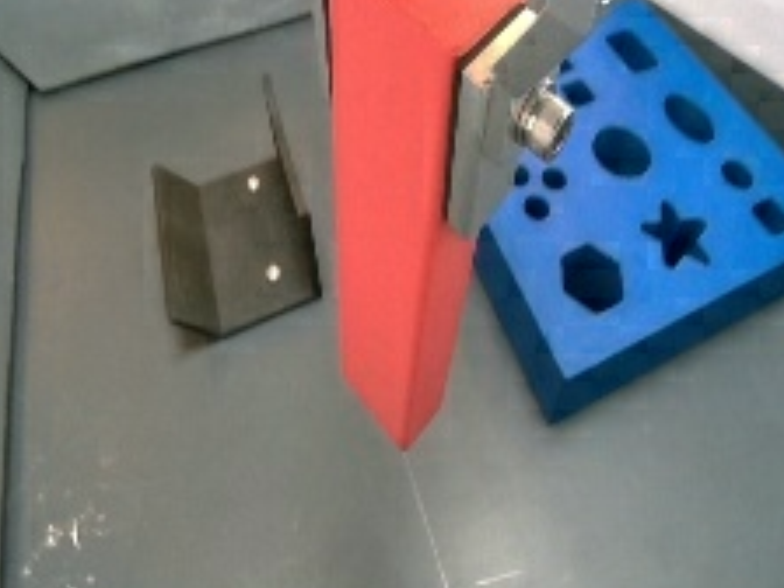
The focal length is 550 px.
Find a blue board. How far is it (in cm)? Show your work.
Pixel: (666, 215)
Edges: (505, 330), (744, 114)
Span in pixels = sqrt((744 - 505)^2 + (330 - 114)^2) = 322 px
True span ≈ 23.7 cm
Depth = focal length * true span / span in pixels = 550 * 23.7 / 322 = 40.5 cm
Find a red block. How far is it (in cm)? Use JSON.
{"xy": [411, 1], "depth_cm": 11.4}
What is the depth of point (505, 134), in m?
0.11
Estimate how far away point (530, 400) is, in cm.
37.4
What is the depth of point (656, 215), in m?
0.38
